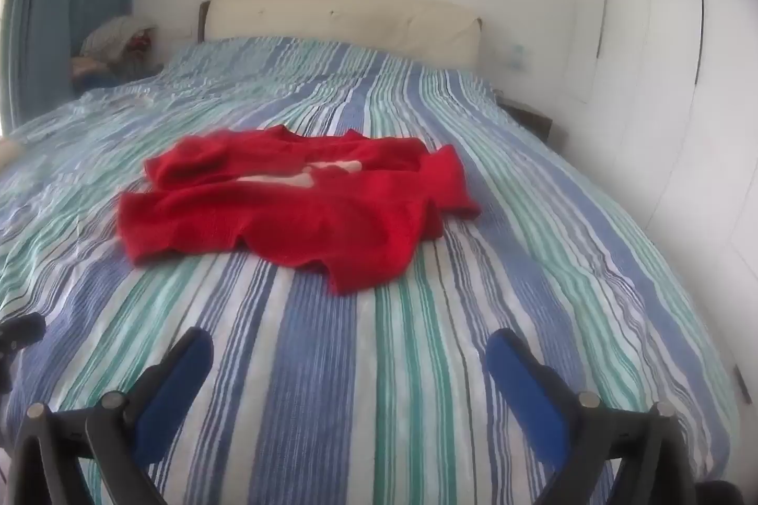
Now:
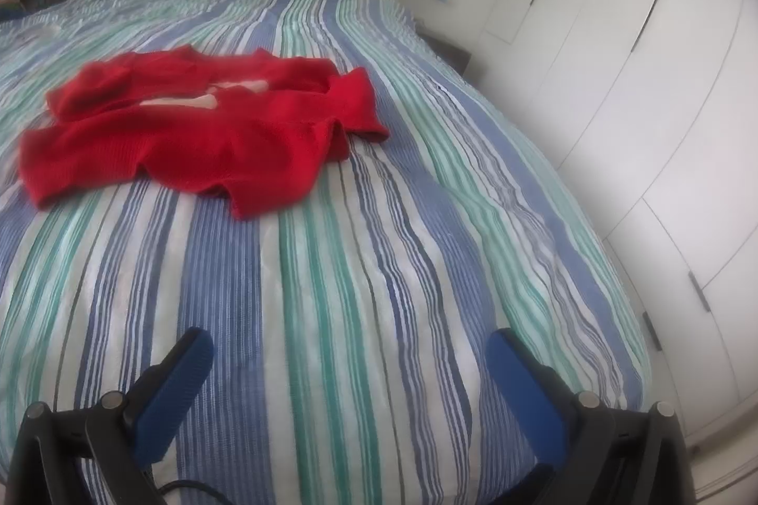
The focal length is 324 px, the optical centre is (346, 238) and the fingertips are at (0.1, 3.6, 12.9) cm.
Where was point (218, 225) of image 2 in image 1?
[315, 298]
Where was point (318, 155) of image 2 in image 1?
[414, 234]
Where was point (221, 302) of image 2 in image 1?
[314, 370]
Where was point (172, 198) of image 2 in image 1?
[271, 271]
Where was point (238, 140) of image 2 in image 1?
[335, 218]
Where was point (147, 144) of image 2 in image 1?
[246, 218]
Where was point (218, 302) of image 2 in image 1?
[311, 370]
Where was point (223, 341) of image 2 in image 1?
[312, 406]
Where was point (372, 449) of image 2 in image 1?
out of view
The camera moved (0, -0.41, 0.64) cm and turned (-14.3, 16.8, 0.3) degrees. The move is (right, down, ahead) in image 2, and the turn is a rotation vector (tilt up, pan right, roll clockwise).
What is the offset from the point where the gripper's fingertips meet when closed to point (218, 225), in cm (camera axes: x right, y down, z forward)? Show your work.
Same point in image 1: (315, 298)
Lens distortion: small
Without the rotation = (315, 298) rotated by (14.3, -16.8, -0.3) degrees = (214, 218)
Parallax in y = 218 - 225 = -7 px, too small to triangulate
Depth ≈ 22.6 cm
Right of the camera ≈ -9.5 cm
Down from the camera ≈ -1.0 cm
Offset = (right, down, depth) - fingertips = (-9.5, -1.0, 22.6) - (0.1, 3.6, 12.9) = (-9.6, -4.6, 9.7) cm
Is that point where the fingertips would close? no
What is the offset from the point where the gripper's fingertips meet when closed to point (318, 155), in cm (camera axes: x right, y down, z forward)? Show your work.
Same point in image 1: (414, 234)
Lens distortion: small
Without the rotation = (414, 234) rotated by (14.3, -16.8, -0.3) degrees = (318, 151)
Parallax in y = 151 - 155 = -4 px, too small to triangulate
Depth ≈ 29.6 cm
Right of the camera ≈ -2.6 cm
Down from the camera ≈ -7.8 cm
Offset = (right, down, depth) - fingertips = (-2.6, -7.8, 29.6) - (0.1, 3.6, 12.9) = (-2.7, -11.4, 16.7) cm
Is that point where the fingertips would close? no
